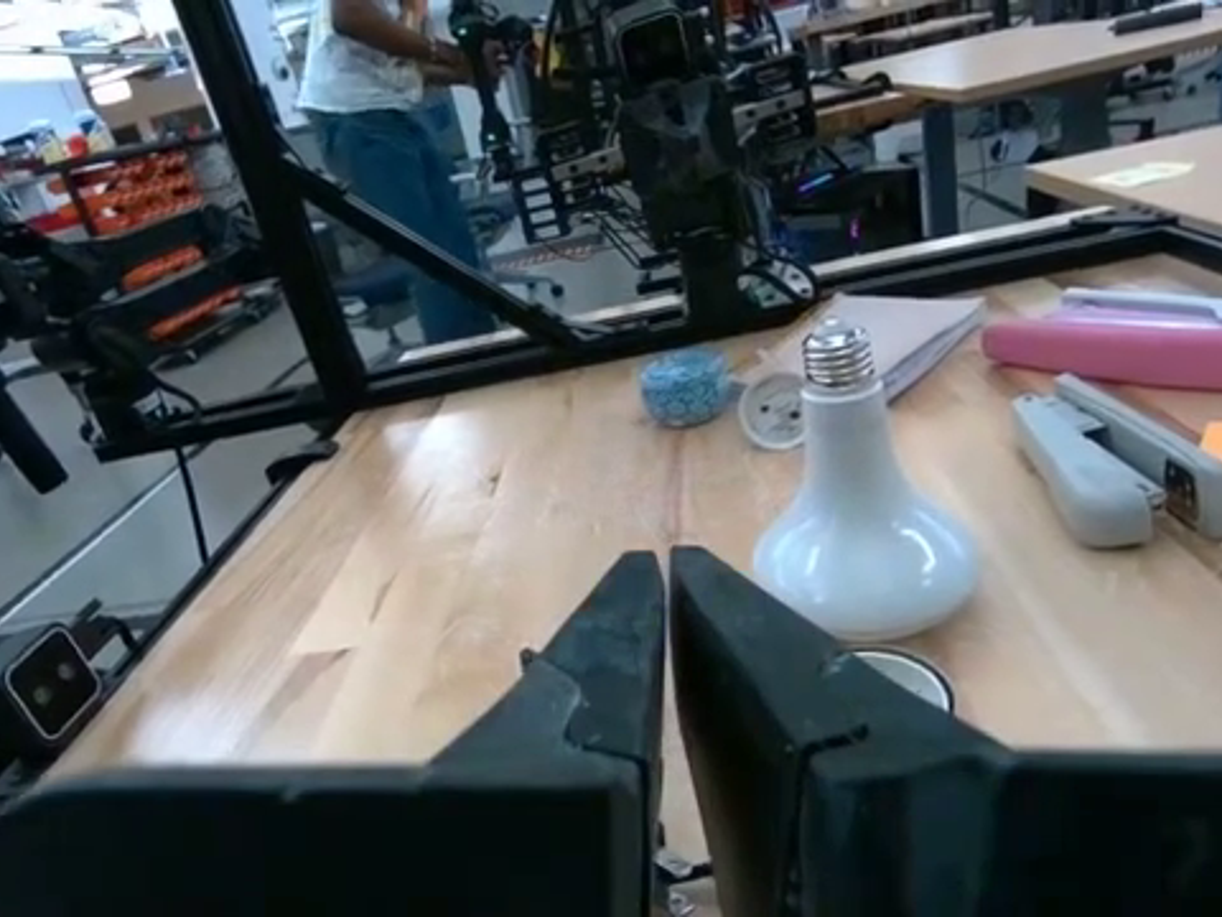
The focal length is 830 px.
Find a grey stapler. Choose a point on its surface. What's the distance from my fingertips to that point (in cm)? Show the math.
Where the fingertips would meet: at (671, 597), depth ≈ 10.9 cm
Grey stapler: at (1126, 469), depth ≈ 35.8 cm
Ahead = object depth − fingertip depth = 35.8 − 10.9 = 24.9 cm
Right of the fingertips ≈ 22.3 cm
Down from the fingertips ≈ -1.3 cm
Straight-line distance = √(ahead² + right² + down²) = √(24.9² + 22.3² + (-1.3)²) = 33.5 cm
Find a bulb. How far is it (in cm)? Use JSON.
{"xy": [864, 551], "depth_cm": 32.3}
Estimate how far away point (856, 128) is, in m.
2.046
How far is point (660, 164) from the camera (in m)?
0.533
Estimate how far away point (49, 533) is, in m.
2.645
